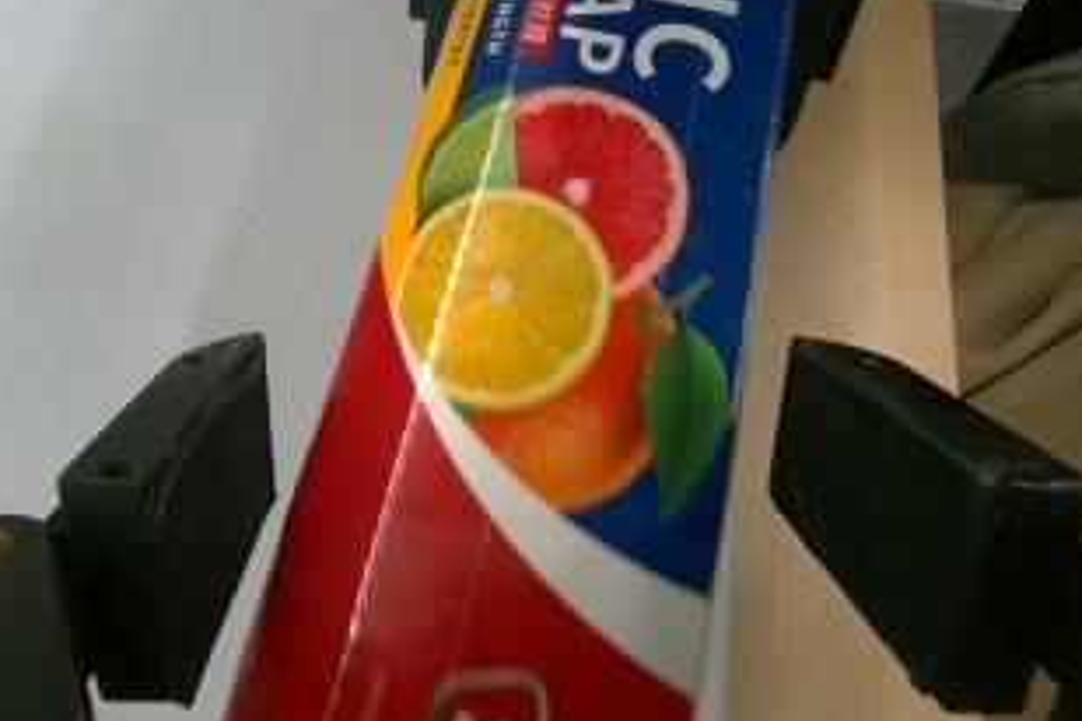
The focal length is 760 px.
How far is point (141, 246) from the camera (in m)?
0.222
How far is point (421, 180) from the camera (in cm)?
10.9
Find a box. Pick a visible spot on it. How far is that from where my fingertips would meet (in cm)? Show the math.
Where the fingertips would meet: at (516, 388), depth ≈ 11.2 cm
Box: at (477, 649), depth ≈ 8.8 cm
Ahead = object depth - fingertip depth = 8.8 - 11.2 = -2.4 cm
Right of the fingertips ≈ -0.6 cm
Down from the fingertips ≈ 3.0 cm
Total distance = √(ahead² + right² + down²) = √((-2.4)² + (-0.6)² + 3.0²) = 3.9 cm
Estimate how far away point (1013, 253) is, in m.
0.262
